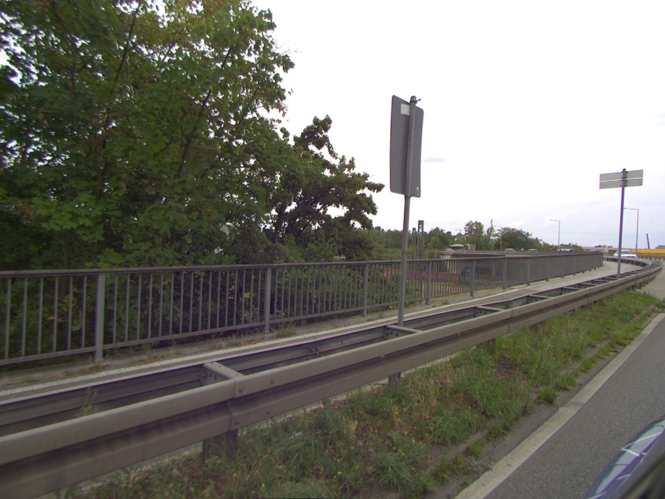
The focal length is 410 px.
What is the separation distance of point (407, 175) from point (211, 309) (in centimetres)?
631

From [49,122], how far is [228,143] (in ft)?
9.38

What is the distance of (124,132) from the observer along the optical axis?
5.84 meters

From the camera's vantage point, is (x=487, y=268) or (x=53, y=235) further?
(x=487, y=268)

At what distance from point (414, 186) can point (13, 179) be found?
6.41 meters

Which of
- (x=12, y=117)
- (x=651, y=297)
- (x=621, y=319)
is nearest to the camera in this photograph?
(x=12, y=117)

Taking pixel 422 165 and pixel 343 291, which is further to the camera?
pixel 343 291

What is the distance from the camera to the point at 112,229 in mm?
7032

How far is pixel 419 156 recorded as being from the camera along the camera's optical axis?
4351 mm

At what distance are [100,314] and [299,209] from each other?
17.8 ft

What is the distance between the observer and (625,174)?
11.9 m

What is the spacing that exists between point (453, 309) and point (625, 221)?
6405mm

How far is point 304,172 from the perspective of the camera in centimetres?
789

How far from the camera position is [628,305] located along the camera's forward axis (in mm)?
9530

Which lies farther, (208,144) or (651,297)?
(651,297)

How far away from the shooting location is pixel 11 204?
16.2 feet

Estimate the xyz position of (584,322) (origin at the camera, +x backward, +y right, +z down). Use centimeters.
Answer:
(-708, 412, 114)

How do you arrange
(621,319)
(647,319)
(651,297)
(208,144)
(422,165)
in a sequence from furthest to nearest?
(651,297), (647,319), (621,319), (208,144), (422,165)

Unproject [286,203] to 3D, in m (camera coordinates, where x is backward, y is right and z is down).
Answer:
(-11.53, -1.31, -1.24)

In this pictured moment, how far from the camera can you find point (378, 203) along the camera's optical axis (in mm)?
12922

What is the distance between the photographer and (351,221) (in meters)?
14.1

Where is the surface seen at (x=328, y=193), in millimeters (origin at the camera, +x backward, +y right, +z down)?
(-10482, -120, -1369)

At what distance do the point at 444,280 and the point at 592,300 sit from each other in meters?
2.93
